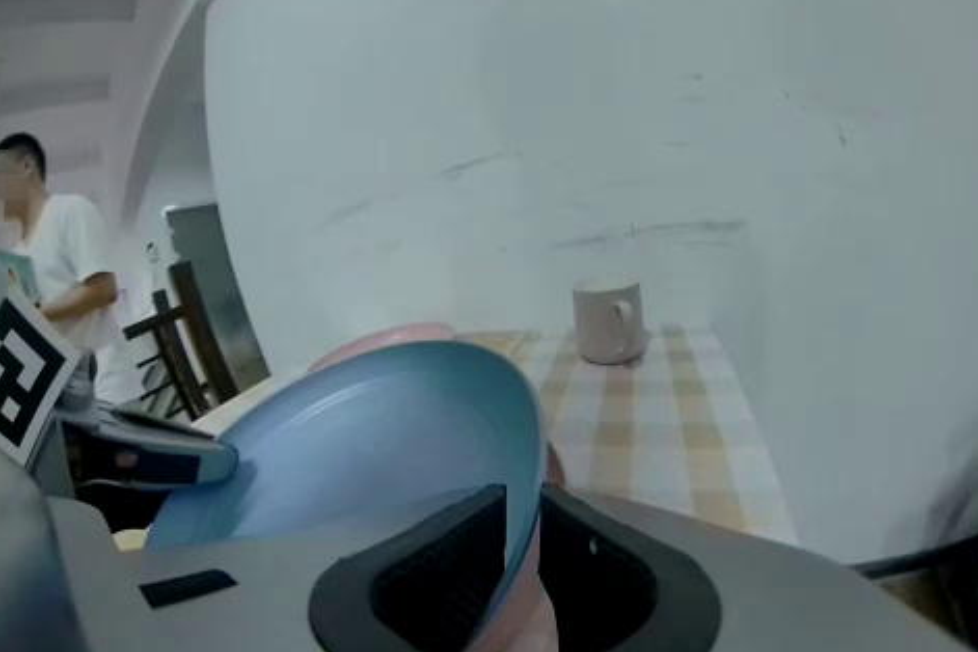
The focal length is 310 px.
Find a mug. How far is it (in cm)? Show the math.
Location: (611, 324)
Edge pixels: (577, 324), (643, 318)
Size in the image = sqrt((643 - 577)^2 + (324 - 318)^2) = 66 px
Physical size: about 7.6 cm
Distance = focal length * physical size / size in the image = 310 * 7.6 / 66 = 35.7 cm
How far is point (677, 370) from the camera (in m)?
0.321
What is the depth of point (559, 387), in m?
0.342
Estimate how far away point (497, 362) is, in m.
0.179
